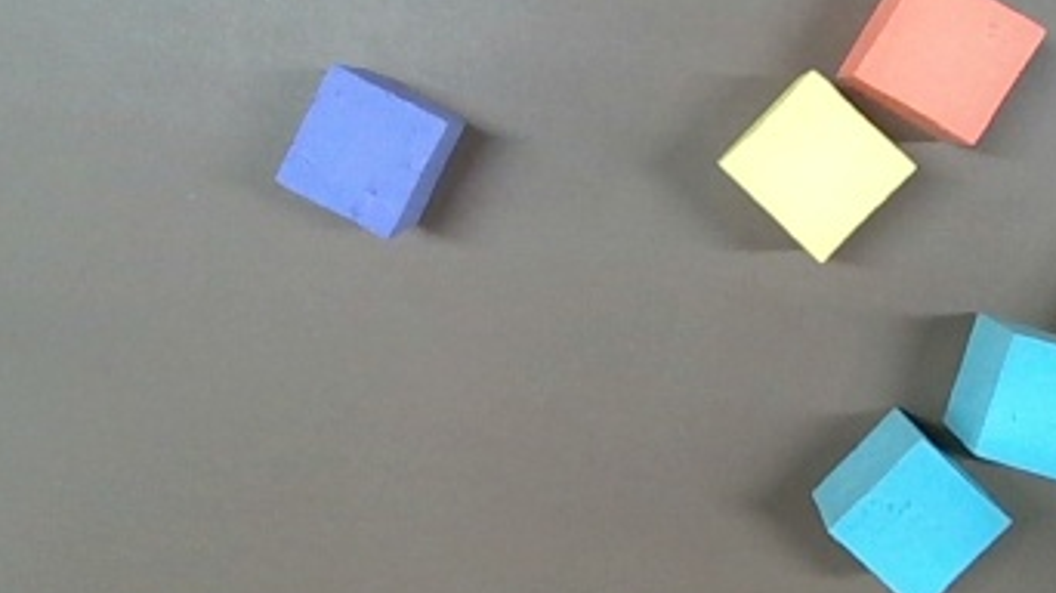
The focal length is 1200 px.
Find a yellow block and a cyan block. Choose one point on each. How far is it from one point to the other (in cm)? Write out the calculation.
Yellow block: pixel (813, 162), depth: about 53.2 cm
Cyan block: pixel (903, 508), depth: about 54.9 cm
Offset in the image plane: about 16.3 cm
Depth offset = 54.9 - 53.2 = 1.7 cm
Total distance = sqrt(offset in the image plane^2 + depth offset^2) = sqrt(16.3^2 + 1.7^2) = 16.4 cm
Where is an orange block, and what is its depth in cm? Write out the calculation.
Position in the image: (946, 50)
Edge pixels: (874, 13), (1009, 94)
Span in pixels = sqrt((1009 - 874)^2 + (94 - 13)^2) = 157 px
Actual span: about 6.9 cm
Depth = focal length * actual span / span in pixels = 1200 * 6.9 / 157 = 52.7 cm
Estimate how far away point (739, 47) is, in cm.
58.7
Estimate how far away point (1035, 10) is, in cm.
57.9
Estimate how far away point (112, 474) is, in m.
0.63
